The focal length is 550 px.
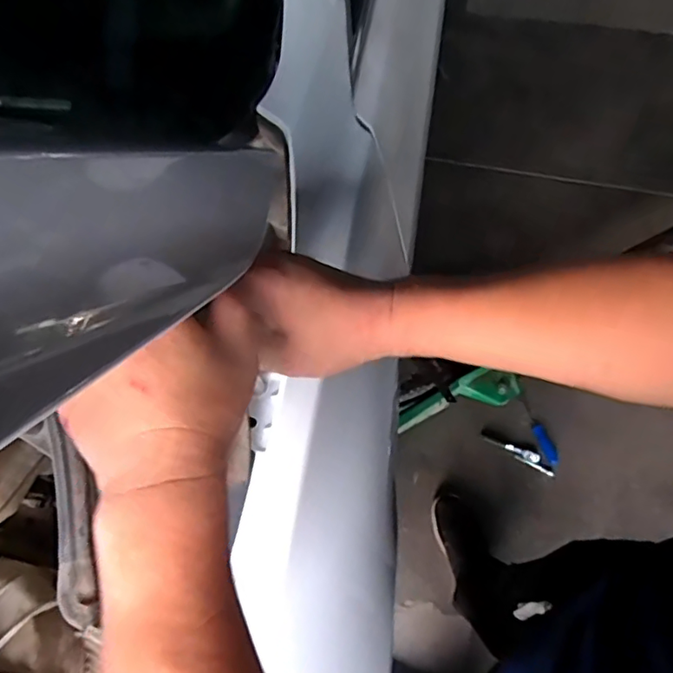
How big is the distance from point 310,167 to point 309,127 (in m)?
0.04

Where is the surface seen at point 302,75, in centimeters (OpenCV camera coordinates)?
(-3.3, -24.9, 52.5)

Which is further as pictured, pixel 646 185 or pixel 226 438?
pixel 646 185

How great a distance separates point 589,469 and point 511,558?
302mm

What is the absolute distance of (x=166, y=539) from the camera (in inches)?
9.42

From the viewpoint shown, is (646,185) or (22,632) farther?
(646,185)

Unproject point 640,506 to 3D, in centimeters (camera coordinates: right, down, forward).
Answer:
(76.0, 42.4, 137.7)

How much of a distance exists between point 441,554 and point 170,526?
120.2 centimetres

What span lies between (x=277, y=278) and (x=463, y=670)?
118.8cm

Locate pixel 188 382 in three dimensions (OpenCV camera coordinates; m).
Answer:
(-0.074, 0.023, 0.275)

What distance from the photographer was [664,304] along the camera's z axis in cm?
32.4

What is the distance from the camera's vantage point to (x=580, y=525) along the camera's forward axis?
4.497 ft

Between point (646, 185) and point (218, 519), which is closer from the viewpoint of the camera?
point (218, 519)

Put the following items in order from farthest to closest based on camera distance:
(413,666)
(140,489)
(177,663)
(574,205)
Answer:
(574,205) > (413,666) > (140,489) > (177,663)

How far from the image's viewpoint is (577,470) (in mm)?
1405

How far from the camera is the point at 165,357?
0.27 metres

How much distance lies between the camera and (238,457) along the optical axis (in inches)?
17.87

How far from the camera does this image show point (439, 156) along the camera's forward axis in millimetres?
2004

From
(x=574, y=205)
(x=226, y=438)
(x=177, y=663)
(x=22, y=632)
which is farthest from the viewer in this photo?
(x=574, y=205)

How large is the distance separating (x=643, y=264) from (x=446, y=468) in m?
1.16

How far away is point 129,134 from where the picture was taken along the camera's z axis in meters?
0.54

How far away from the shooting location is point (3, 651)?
401 millimetres

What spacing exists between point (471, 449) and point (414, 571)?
1.114ft
